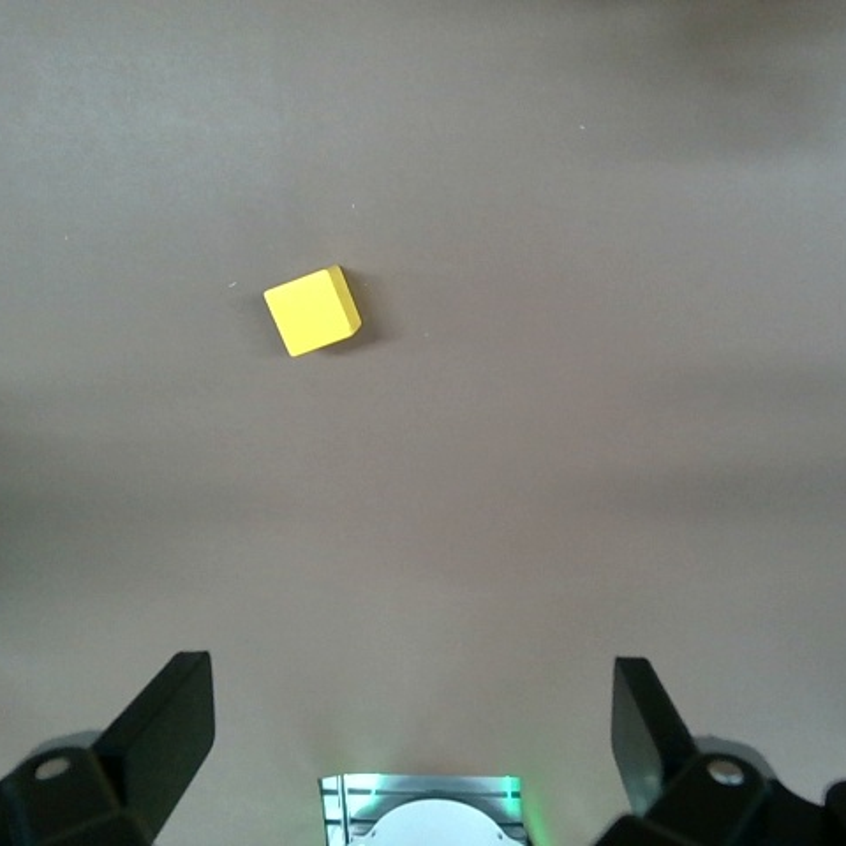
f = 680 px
**Point the gripper at the block: going by the camera picture, up or down?**
Go up.

**What's the approach-axis offset to the block from the fingertips? (in mm)**
330 millimetres forward.

**Should the jaws be shifted right to match up with the block?**
No

